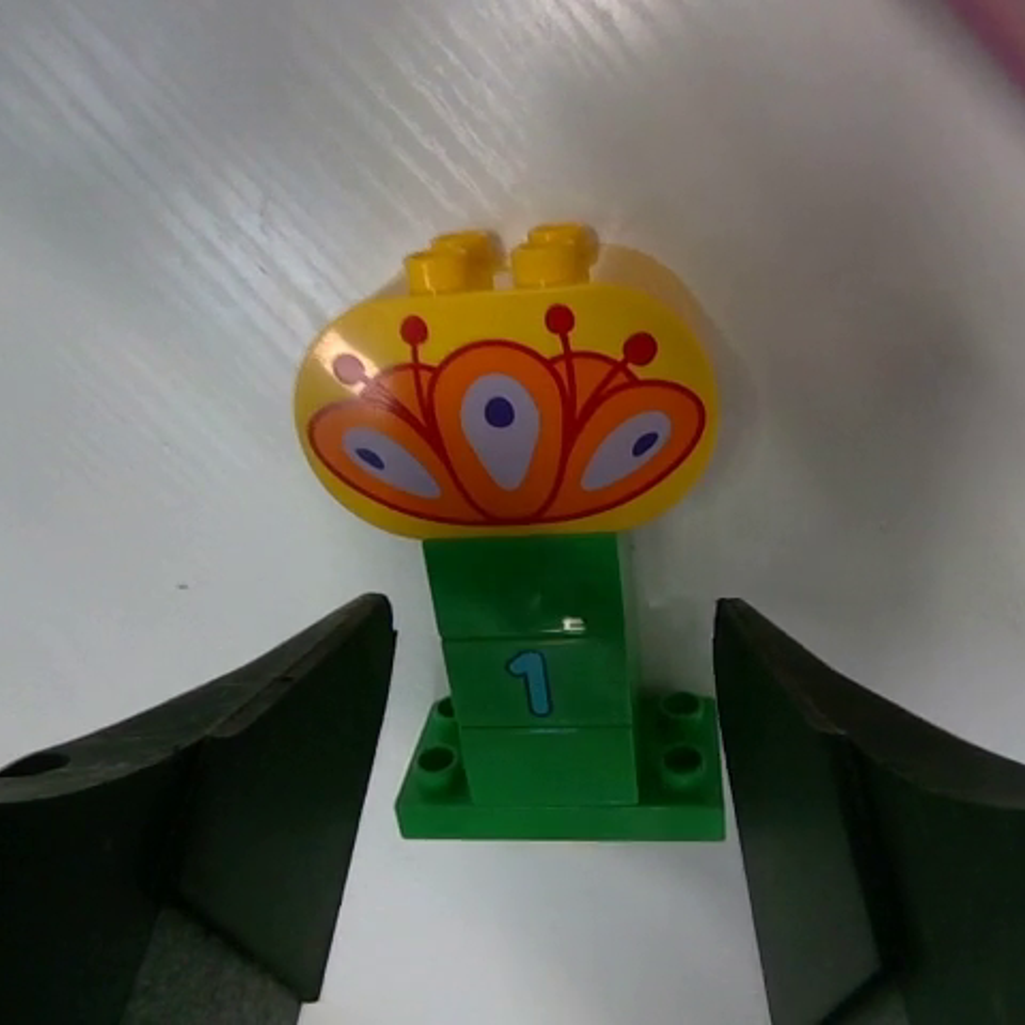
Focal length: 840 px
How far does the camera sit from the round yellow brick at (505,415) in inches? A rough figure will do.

5 in

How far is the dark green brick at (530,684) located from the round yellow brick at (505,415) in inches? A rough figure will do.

2 in

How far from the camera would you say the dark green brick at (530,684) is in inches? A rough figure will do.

6 in

